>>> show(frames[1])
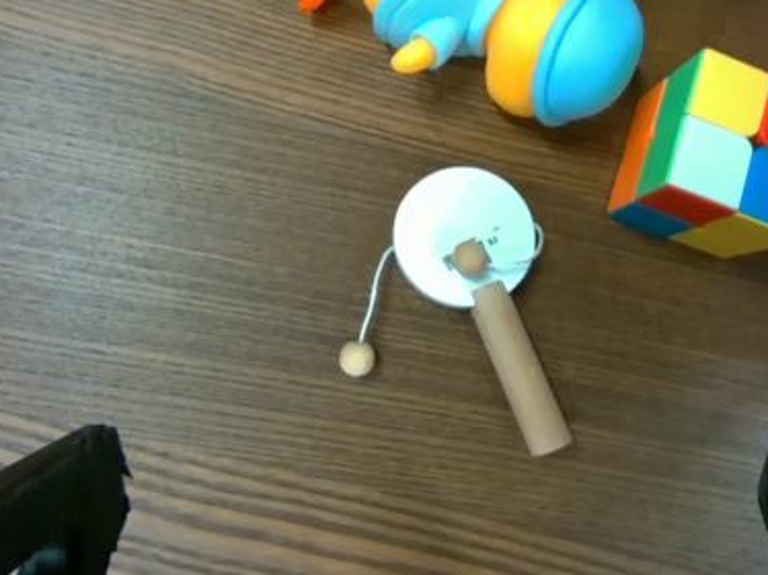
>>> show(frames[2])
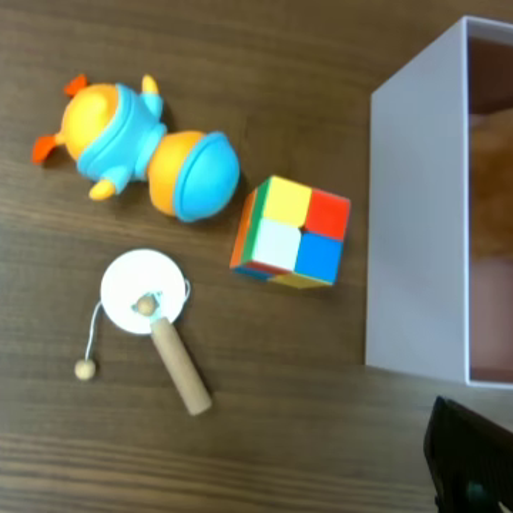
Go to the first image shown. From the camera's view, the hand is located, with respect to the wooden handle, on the left.
